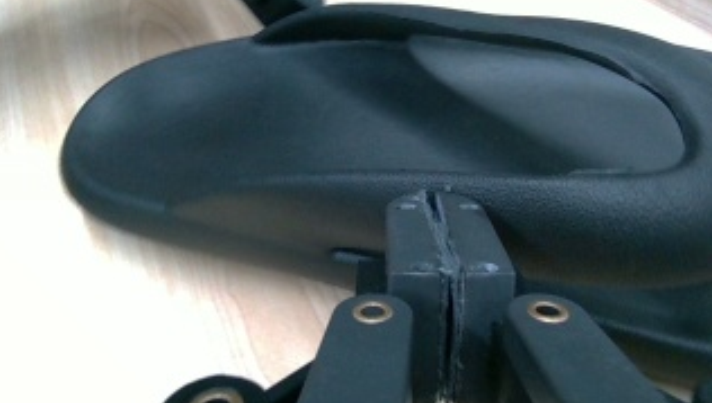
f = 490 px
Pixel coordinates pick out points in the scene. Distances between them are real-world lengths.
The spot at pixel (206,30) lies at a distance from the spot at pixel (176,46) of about 0.7 inches.
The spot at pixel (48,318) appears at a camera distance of 7.1 inches.
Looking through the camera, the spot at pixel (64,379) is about 6.5 inches away.
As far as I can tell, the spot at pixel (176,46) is 9.9 inches from the camera.
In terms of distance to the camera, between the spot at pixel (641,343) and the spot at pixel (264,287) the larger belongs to the spot at pixel (264,287).
